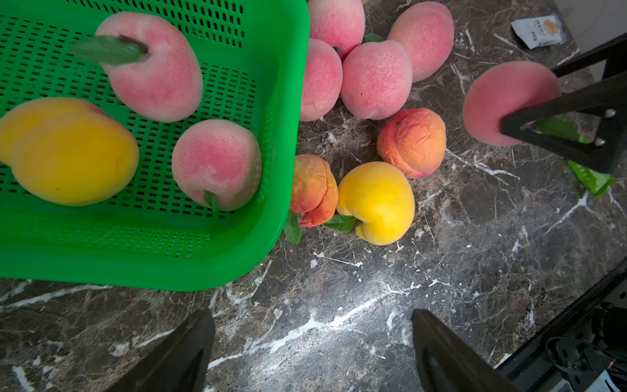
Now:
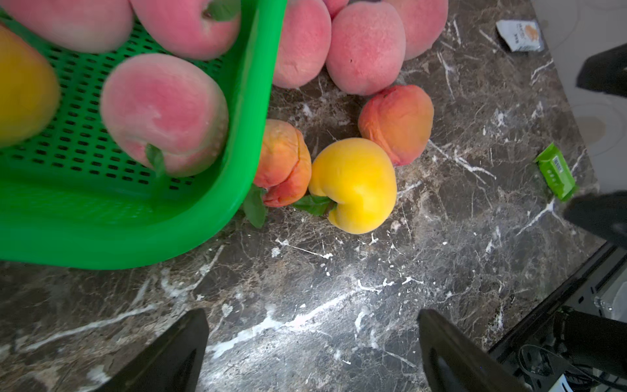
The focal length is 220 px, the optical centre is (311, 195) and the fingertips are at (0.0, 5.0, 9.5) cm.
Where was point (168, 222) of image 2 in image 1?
[227, 254]
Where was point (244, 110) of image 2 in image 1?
[276, 160]
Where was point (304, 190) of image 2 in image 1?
[333, 212]
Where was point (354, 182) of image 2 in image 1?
[375, 204]
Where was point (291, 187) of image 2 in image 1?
[321, 212]
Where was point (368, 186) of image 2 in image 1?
[387, 206]
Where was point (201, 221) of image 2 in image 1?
[252, 251]
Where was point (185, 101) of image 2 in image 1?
[232, 157]
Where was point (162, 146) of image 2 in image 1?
[217, 192]
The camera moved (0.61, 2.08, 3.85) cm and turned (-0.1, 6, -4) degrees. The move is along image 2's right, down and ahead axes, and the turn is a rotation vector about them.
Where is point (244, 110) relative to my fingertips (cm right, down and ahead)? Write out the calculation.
Match in image 1: (276, 160)
Lens distortion: small
With the camera's turn undone = (276, 160) rotated by (0.1, -6, 4) degrees = (255, 156)
Parallax in y = 156 − 110 = 46 px
Pixels from centre = 156 − 195 = -39 px
Depth = (focal length × move down − pixels from centre × move ahead) ÷ parallax = (220 × 2.08 − (-39) × 3.85) ÷ 46 = (457.6 − (-150.15)) ÷ 46 = 607.75 ÷ 46 = 13.2 cm
Right of the camera ≈ -4.0 cm
Down from the camera ≈ -4.8 cm
From the fingertips = (right, down, depth) − fingertips = (-4.0, -4.8, 13.2) − (0.0, 5.0, 9.5) = (-4.0, -9.8, 3.7) cm
Between the fingers? no
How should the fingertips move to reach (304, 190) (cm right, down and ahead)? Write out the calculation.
Match in image 1: (333, 212)
Lens distortion: small
With the camera's turn undone = (333, 212) rotated by (0.1, -6, 4) degrees = (309, 212)
Parallax in y = 212 − 190 = 22 px
Pixels from centre = 212 − 195 = 17 px
Depth = (focal length × move down − pixels from centre × move ahead) ÷ parallax = (220 × 2.08 − 17 × 3.85) ÷ 22 = (457.6 − 65.45) ÷ 22 = 392.15 ÷ 22 = 17.8 cm
Right of the camera = (x − centre x) × depth ÷ focal length = (304 − 311) × 17.8 ÷ 220 = -0.6 cm
Down from the camera = (y − centre y) × depth ÷ focal length = (190 − 195) × 17.8 ÷ 220 = -0.4 cm
From the fingertips = (right, down, depth) − fingertips = (-0.6, -0.4, 17.8) − (0.0, 5.0, 9.5) = (-0.6, -5.4, 8.3) cm
Between the fingers? no
